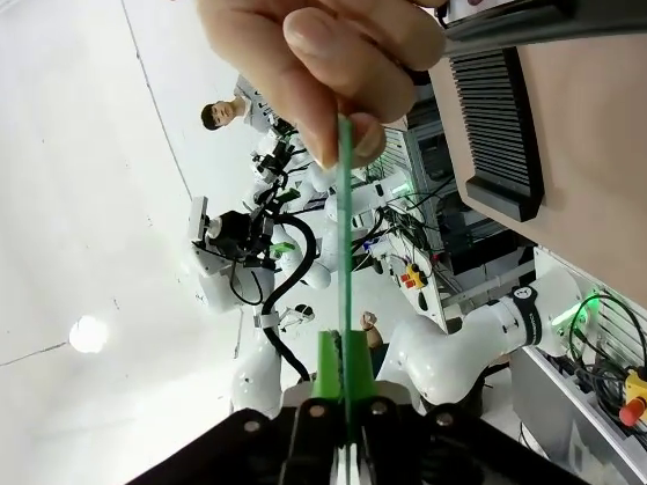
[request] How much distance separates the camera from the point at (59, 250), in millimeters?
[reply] ~4653 millimeters
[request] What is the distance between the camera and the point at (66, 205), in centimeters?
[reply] ~448.8 centimeters
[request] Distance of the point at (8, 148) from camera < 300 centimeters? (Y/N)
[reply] N
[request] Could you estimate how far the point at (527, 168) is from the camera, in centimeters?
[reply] ~53.7 centimeters
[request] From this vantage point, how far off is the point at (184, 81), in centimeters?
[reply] ~423.6 centimeters
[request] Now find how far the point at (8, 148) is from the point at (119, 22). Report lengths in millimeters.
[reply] ~2147 millimeters
